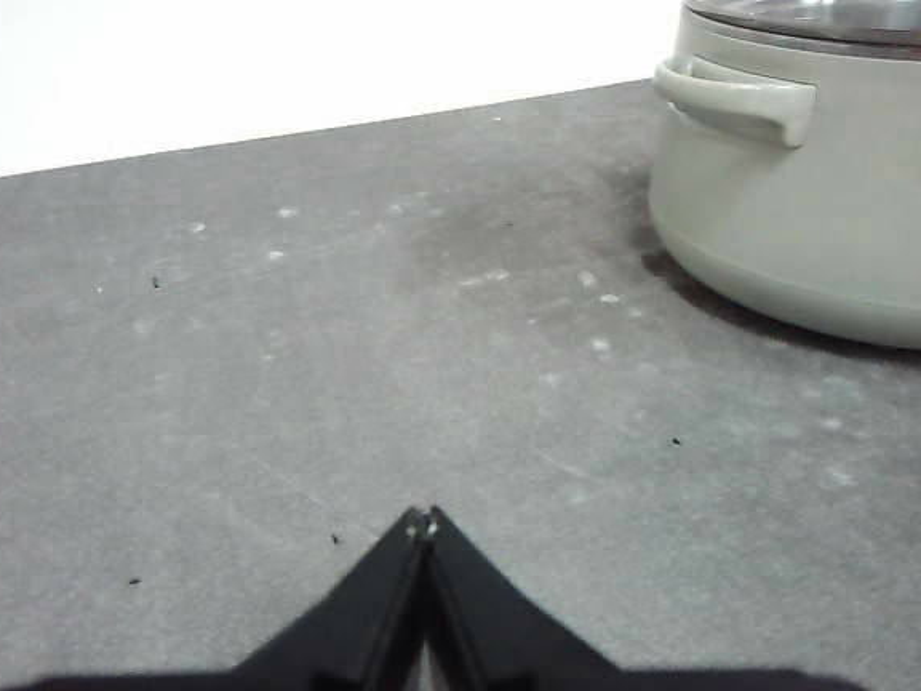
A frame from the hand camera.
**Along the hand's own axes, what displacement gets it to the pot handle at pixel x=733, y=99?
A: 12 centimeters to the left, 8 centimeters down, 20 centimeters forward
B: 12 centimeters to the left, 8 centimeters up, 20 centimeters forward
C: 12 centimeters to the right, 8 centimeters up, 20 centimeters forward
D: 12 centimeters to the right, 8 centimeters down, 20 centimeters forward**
C: 12 centimeters to the right, 8 centimeters up, 20 centimeters forward

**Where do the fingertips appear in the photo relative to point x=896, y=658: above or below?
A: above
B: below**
A: above

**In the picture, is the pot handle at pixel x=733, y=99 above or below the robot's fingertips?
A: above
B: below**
A: above

